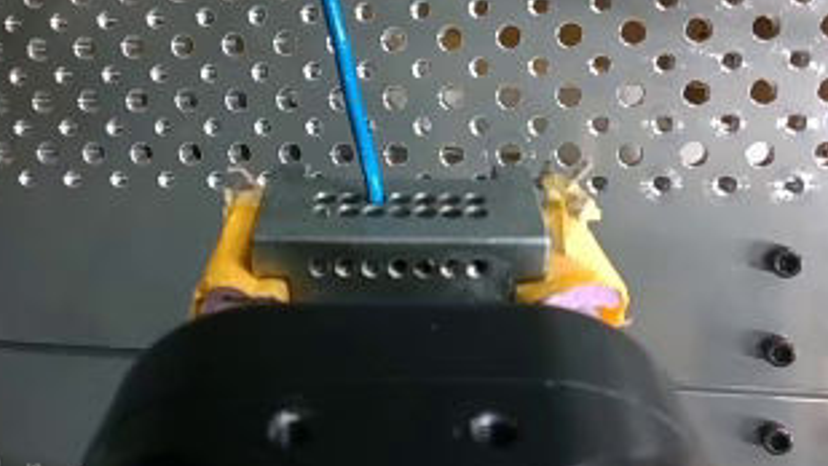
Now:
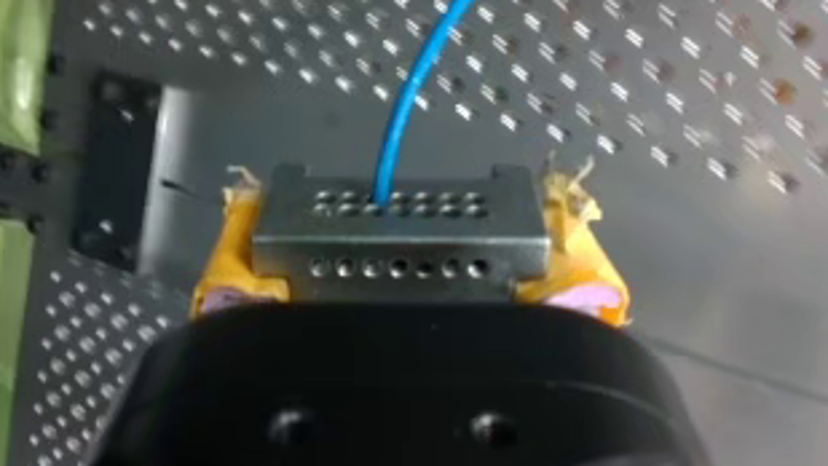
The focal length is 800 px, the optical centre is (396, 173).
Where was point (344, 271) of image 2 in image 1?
moved
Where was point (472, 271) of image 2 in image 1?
moved
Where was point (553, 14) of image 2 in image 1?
[128, 66]
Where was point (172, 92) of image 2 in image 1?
out of view
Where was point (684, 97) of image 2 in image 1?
[266, 122]
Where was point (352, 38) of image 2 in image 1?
out of view
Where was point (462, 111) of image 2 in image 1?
[69, 179]
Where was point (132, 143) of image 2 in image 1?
out of view
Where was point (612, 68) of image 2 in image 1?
[196, 107]
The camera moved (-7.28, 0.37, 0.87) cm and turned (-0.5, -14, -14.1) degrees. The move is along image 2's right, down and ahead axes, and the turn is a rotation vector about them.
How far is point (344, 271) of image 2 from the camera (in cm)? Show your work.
In image 1: it moved, so can't triangulate
Depth by eye ~ 11.9 cm
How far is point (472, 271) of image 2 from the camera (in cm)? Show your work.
In image 1: it moved, so can't triangulate
Depth by eye ~ 11.8 cm
